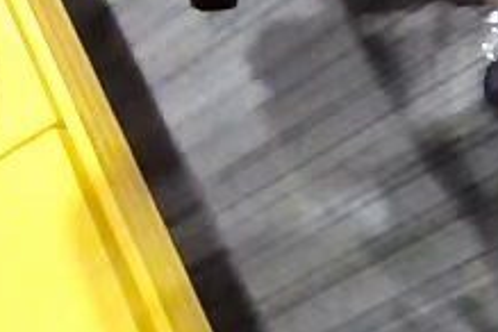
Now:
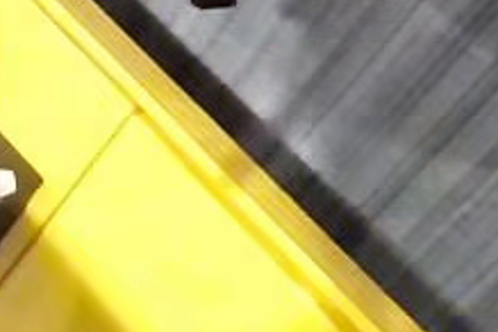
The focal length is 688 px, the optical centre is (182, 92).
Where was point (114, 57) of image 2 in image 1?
[56, 57]
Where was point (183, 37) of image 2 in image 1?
[141, 64]
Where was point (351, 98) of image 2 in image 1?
[288, 188]
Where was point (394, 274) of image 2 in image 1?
out of view
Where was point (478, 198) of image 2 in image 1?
out of view
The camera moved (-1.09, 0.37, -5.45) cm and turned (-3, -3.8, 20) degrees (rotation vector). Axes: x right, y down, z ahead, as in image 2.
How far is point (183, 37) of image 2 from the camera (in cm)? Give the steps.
Match in image 1: (141, 64)
Lens distortion: small
With the camera's turn undone = (141, 64) rotated by (3, 3.8, -20) degrees = (172, 36)
Shift in x = 172 - 183 = -11 px
Pixels from centre = 172 - 182 = -10 px
Depth = (focal length * move right - pixels from centre * move ahead) / shift = (688 * (-1.09) - (-10) * (-5.45)) / (-11) = (-749.92 - 54.5) / (-11) = -804.42 / (-11) = 73.1 cm
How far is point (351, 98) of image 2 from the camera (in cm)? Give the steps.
Match in image 1: (288, 188)
Lens distortion: small
With the camera's turn undone = (288, 188) rotated by (3, 3.8, -20) degrees = (354, 103)
Shift in y = 103 - 98 = 5 px, too small to triangulate
Estimated depth ~ 68.1 cm
